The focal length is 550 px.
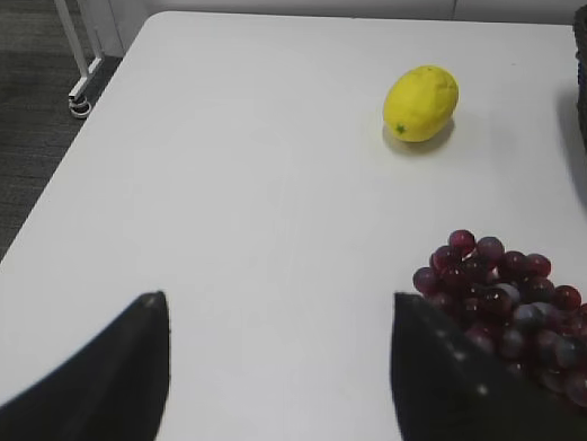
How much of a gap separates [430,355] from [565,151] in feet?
1.609

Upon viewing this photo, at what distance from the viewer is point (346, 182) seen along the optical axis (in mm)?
501

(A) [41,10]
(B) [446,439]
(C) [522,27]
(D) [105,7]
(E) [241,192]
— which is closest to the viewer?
(B) [446,439]

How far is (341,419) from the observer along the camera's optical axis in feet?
1.204

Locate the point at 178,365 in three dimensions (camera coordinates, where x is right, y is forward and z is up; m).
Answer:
(-0.080, 0.391, -0.101)

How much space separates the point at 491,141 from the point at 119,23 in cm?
147.1

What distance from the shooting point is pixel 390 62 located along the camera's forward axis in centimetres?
62.3

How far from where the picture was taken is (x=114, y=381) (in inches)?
3.37

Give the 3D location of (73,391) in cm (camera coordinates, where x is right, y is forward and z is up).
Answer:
(-3.1, 8.0, -2.4)

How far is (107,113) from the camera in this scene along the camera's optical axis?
57.5 cm

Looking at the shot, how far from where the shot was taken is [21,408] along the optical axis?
75 millimetres

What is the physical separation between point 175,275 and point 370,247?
0.158m

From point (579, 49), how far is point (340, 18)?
290 mm

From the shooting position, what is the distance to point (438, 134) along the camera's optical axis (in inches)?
21.28

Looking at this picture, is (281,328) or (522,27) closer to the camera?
(281,328)

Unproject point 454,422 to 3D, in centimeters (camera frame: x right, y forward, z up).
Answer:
(2.4, 8.7, -3.0)

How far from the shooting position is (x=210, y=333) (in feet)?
1.332

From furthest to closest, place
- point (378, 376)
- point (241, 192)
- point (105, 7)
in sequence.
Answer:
1. point (105, 7)
2. point (241, 192)
3. point (378, 376)

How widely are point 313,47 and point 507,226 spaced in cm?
31.6

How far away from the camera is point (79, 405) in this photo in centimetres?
7.6

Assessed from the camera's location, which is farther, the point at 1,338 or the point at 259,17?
the point at 259,17

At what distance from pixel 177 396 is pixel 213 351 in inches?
1.50

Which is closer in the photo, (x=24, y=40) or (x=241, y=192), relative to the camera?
(x=241, y=192)
